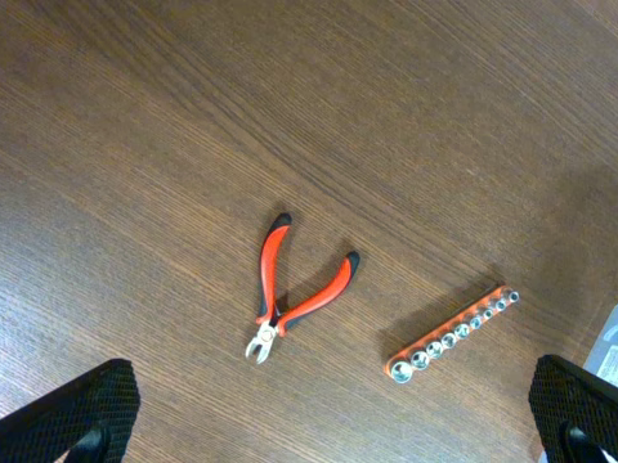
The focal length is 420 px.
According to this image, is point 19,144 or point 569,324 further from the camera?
point 569,324

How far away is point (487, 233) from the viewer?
0.34m

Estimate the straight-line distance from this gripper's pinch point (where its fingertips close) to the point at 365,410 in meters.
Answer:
0.25

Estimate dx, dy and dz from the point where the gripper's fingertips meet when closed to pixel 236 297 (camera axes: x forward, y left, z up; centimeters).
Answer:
(21.9, 5.9, -1.5)

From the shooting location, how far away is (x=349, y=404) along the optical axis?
0.32m

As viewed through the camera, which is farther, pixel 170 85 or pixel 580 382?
pixel 170 85

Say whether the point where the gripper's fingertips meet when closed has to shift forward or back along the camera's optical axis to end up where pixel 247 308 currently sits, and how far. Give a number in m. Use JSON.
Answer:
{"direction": "forward", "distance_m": 0.220}

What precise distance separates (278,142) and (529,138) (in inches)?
8.36

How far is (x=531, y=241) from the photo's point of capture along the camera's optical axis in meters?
0.34

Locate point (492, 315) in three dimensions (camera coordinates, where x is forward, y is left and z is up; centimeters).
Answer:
(32.4, -14.7, -6.7)

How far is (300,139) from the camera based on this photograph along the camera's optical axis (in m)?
0.32

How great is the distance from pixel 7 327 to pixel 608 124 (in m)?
0.50

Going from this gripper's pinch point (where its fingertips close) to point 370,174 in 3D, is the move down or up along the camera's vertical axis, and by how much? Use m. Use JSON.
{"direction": "up", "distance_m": 0.079}

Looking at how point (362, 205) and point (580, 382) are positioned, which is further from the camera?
point (362, 205)

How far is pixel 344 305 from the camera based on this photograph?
32.2 cm

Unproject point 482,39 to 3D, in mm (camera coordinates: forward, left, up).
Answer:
(343, -147, 163)

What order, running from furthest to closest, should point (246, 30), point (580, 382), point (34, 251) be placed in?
point (246, 30)
point (34, 251)
point (580, 382)

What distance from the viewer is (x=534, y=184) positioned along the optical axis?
1.122 ft

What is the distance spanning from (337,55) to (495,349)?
0.27m

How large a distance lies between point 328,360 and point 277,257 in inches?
3.47

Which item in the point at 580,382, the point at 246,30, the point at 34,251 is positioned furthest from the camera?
the point at 246,30

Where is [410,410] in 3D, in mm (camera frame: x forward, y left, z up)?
(324, -80, -142)

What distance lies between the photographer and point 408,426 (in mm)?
323

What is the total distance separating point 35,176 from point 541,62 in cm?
41.0

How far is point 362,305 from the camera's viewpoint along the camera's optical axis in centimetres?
32.3

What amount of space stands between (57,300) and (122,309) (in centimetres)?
4.4

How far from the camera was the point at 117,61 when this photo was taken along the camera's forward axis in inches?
12.34
